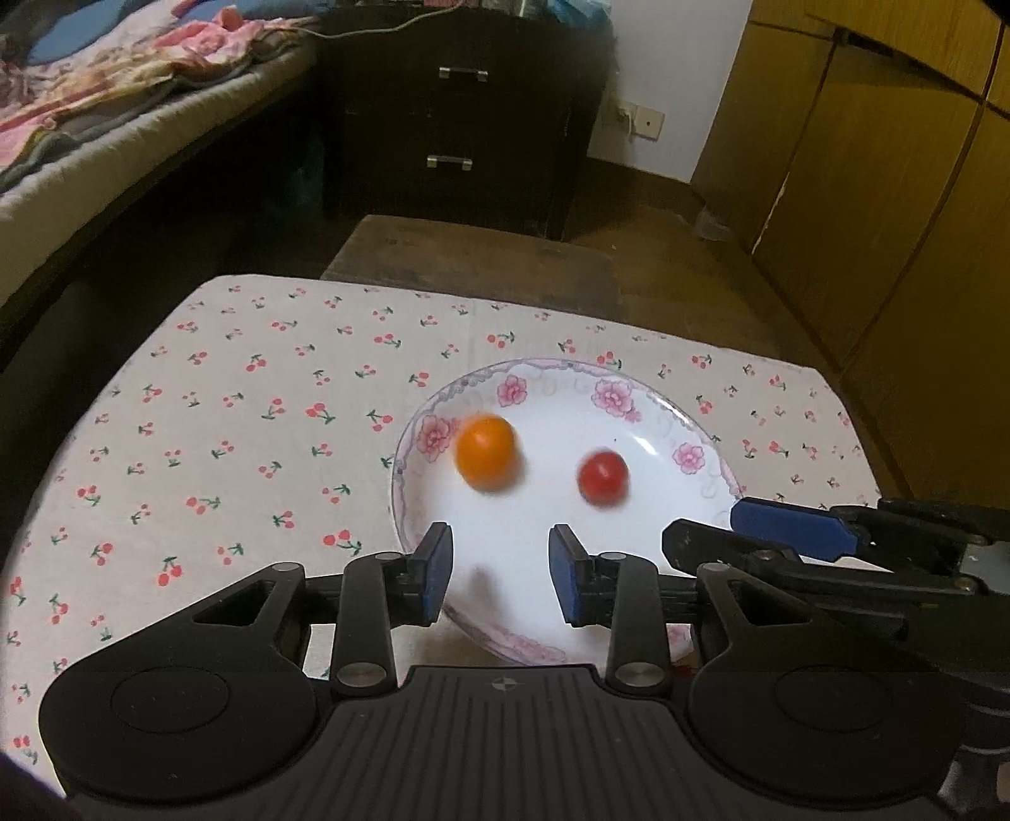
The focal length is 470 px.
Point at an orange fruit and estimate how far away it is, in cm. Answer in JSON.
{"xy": [485, 443], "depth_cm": 23.6}
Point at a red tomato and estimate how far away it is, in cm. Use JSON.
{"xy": [605, 472], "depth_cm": 24.7}
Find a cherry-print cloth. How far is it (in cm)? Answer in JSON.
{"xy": [240, 446], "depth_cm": 24.5}
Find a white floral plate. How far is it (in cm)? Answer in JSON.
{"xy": [566, 408], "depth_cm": 29.0}
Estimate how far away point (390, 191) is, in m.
0.914
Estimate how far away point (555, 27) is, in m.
0.657
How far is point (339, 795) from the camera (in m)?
0.037
